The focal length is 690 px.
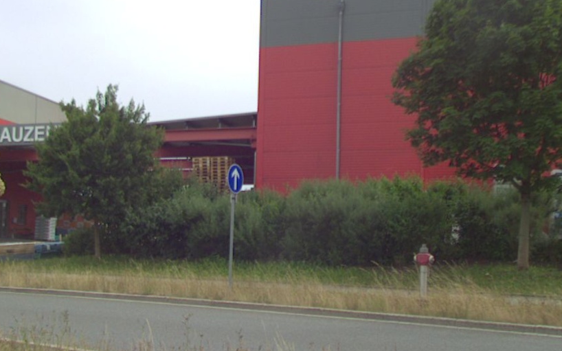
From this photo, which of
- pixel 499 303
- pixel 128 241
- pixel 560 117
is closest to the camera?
pixel 499 303

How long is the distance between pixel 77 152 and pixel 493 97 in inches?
520

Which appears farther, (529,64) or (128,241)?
(128,241)

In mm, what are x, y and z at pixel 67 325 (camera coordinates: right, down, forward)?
(-3302, 2257, 10236)

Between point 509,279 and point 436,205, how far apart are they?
302cm

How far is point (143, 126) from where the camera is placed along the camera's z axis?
26.1 meters

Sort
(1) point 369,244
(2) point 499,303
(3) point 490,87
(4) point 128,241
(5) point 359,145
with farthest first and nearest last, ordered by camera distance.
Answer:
1. (5) point 359,145
2. (4) point 128,241
3. (1) point 369,244
4. (3) point 490,87
5. (2) point 499,303

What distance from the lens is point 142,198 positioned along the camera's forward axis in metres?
25.6

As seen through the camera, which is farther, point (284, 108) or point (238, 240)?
point (284, 108)

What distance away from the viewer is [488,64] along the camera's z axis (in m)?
17.5

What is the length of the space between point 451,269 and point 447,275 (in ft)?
3.33

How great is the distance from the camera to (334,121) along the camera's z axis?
99.0 ft

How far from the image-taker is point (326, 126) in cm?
3026

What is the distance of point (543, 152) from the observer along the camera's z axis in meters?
17.6

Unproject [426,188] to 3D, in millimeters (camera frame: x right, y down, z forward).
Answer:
(4809, 457, 23518)

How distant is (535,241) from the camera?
19.5 m

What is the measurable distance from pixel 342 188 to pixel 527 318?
14.2 meters

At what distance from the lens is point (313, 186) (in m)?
24.3

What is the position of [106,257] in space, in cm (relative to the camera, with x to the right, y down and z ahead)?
(-677, 307, 2599)

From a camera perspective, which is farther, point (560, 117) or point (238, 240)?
point (238, 240)

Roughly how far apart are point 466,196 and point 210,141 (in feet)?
43.5

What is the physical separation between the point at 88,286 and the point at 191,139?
18.0 meters

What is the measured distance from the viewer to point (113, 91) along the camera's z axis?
1002 inches
